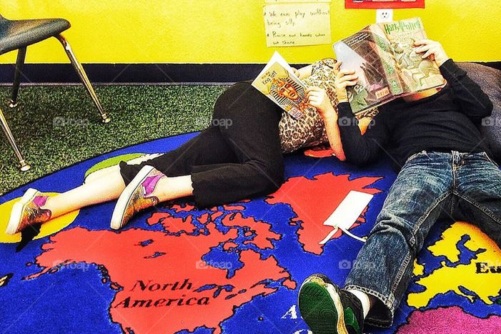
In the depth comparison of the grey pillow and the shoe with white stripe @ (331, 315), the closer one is the shoe with white stripe.
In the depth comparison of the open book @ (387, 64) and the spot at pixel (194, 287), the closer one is the spot at pixel (194, 287).
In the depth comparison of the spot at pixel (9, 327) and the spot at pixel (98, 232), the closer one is the spot at pixel (9, 327).
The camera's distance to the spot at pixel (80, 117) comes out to 3.5 meters.
